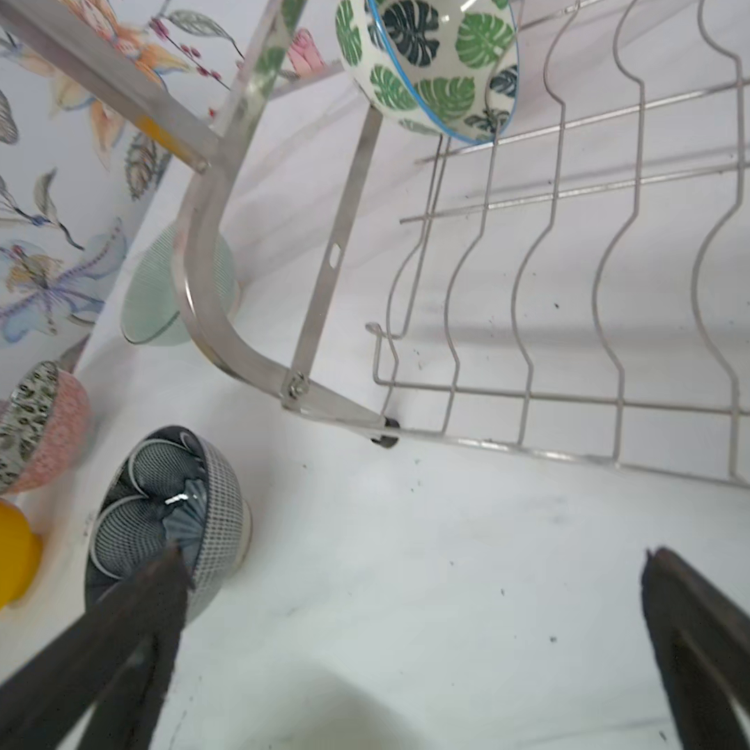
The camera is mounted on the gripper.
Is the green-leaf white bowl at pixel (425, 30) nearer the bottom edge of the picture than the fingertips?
no
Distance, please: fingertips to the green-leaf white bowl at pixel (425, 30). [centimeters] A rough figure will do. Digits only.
27
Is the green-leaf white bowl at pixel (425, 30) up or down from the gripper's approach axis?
up
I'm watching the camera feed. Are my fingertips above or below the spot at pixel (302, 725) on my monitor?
above
